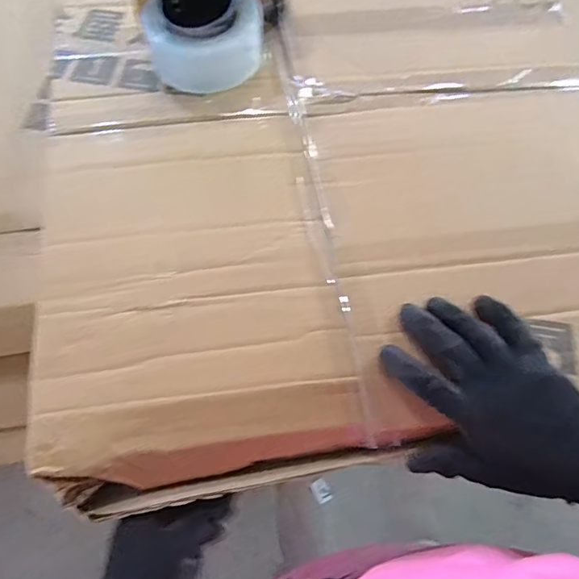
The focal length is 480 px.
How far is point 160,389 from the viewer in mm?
330

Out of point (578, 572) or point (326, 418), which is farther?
point (326, 418)

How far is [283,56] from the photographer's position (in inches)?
20.60

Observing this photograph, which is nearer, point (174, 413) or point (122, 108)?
point (174, 413)

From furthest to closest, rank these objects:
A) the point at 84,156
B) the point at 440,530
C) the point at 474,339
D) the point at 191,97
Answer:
the point at 440,530 > the point at 191,97 > the point at 84,156 > the point at 474,339

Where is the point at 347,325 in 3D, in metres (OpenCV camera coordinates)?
(0.045, 0.031, 0.365)

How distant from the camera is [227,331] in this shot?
0.37 metres

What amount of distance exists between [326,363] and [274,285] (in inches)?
3.01

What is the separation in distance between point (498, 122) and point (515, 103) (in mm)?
24

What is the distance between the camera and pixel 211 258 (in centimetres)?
39.4

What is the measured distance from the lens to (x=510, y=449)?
323mm

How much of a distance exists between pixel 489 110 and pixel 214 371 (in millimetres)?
367

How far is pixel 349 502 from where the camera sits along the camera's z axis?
3.921 feet

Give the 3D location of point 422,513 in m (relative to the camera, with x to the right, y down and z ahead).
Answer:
(0.330, 0.563, 1.127)

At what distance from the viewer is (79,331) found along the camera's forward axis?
0.34 m

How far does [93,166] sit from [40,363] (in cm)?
19.4

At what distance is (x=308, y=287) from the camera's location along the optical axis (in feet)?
1.25

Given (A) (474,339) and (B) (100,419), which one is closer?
(B) (100,419)

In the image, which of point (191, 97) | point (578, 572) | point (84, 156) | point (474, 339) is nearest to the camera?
point (578, 572)

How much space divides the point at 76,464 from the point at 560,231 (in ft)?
1.52

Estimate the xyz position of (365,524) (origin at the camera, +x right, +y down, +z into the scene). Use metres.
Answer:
(0.197, 0.618, 1.175)

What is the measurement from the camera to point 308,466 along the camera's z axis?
34.4 centimetres

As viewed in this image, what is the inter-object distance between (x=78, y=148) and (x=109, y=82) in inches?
3.87
